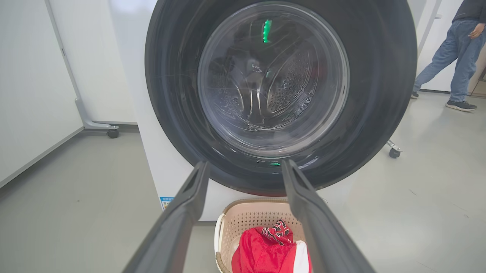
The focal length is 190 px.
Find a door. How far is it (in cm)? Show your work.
Pixel: (379, 94)
Edges: (150, 98), (409, 98)
Span in pixels = 409 - 150 = 259 px
Physical span: about 48.8 cm
Distance = focal length * physical span / span in pixels = 190 * 48.8 / 259 = 35.8 cm
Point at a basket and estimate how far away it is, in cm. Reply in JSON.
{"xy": [246, 206], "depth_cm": 55.7}
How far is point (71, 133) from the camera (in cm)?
103.4
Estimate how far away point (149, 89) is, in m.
0.375
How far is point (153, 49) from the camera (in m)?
0.336
